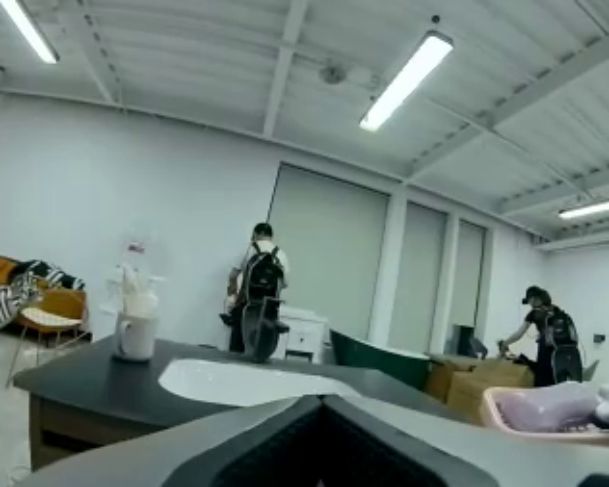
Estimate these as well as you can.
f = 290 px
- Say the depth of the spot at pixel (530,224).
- 13.3 ft
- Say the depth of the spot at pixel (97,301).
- 9.4 ft
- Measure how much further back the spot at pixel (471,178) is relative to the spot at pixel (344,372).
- 8.9 ft
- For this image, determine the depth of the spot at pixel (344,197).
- 12.7 ft
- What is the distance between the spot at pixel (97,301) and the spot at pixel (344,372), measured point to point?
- 10.4 ft
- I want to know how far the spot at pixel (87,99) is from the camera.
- 9.6 ft
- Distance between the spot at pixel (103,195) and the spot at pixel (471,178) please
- 15.4 ft
